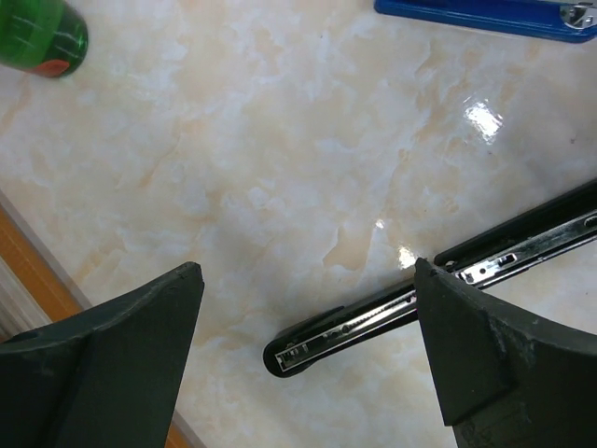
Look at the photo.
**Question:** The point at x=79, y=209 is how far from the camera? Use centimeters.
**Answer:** ~29.7 centimeters

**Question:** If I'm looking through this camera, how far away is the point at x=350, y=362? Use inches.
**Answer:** ~10.7 inches

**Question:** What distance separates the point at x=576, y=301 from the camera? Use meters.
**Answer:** ~0.250 meters

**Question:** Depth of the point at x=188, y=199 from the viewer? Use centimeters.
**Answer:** ~28.4 centimeters

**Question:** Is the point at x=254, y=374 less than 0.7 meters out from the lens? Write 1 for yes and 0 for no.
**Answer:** 1

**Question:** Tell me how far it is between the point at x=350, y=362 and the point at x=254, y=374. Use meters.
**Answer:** ~0.075 meters

